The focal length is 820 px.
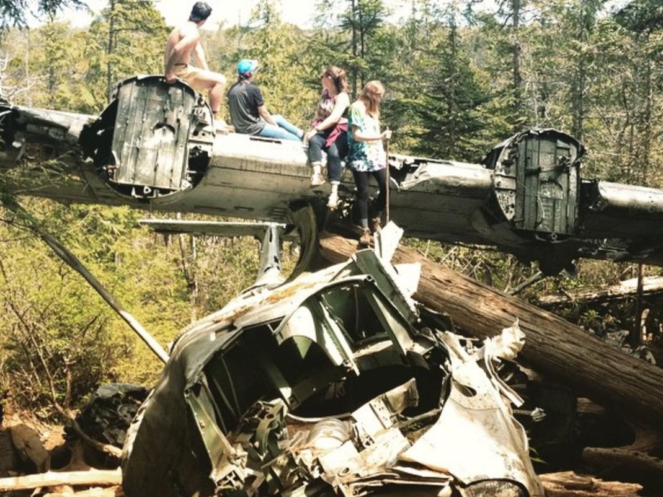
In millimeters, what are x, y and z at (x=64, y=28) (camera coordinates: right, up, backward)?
(-12280, 10125, -37483)

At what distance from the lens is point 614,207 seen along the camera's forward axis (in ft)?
35.6

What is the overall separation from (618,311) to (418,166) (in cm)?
683

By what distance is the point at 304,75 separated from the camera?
36.1 metres

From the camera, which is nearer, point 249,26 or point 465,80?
point 465,80

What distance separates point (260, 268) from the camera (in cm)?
857

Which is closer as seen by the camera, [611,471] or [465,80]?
[611,471]

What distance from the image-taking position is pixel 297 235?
35.8ft

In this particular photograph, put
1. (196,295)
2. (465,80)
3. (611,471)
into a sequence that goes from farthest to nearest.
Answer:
(465,80)
(196,295)
(611,471)

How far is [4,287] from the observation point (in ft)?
41.2

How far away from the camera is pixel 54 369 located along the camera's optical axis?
508 inches

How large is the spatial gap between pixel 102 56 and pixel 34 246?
21.3 meters

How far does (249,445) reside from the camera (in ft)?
17.2

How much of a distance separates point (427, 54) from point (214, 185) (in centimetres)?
2412

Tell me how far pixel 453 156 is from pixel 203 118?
46.5 ft

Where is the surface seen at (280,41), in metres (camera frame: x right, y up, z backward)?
(-2.10, 8.52, -33.69)

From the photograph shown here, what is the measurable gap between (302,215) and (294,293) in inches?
178

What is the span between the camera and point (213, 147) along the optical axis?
941 cm

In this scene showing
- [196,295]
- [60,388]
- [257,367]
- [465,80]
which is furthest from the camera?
[465,80]

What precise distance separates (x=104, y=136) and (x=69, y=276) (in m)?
4.70

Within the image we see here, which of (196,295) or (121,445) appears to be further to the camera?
(196,295)

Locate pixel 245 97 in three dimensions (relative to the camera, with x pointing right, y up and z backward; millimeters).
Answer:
(-1047, 1847, -9991)

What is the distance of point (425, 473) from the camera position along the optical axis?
14.1 feet
